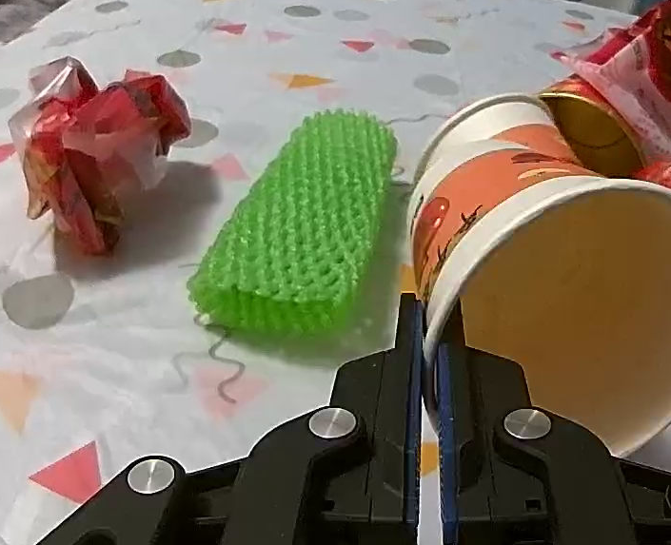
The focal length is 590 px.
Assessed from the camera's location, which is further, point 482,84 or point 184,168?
point 482,84

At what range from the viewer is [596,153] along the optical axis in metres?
0.266

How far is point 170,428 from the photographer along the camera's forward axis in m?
0.190

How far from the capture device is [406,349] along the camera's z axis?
0.105m

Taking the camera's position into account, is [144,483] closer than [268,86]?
Yes

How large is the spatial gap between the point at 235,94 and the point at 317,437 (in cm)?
31.4

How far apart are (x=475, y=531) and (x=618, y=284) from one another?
0.091m

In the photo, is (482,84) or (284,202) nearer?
(284,202)

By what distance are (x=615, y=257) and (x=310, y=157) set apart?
0.151m

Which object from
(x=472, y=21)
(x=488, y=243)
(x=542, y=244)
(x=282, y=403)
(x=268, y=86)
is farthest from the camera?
(x=472, y=21)

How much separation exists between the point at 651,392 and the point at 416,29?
413mm

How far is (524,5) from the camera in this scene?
0.548 metres

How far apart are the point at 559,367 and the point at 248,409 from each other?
105 millimetres

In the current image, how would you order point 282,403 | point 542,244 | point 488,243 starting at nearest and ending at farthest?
point 488,243 < point 542,244 < point 282,403

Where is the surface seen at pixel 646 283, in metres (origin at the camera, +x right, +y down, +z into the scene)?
(0.076, 0.005, 0.130)

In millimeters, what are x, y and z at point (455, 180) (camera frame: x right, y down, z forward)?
(31, -24, 145)

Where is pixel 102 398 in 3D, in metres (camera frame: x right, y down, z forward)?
(-0.084, 0.047, 0.194)

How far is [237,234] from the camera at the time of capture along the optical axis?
22.1 cm

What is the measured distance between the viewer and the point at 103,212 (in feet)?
0.778

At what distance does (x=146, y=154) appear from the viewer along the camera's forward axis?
0.806ft

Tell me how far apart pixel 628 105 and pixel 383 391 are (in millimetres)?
234

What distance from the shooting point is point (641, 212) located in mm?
122

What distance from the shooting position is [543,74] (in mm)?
419
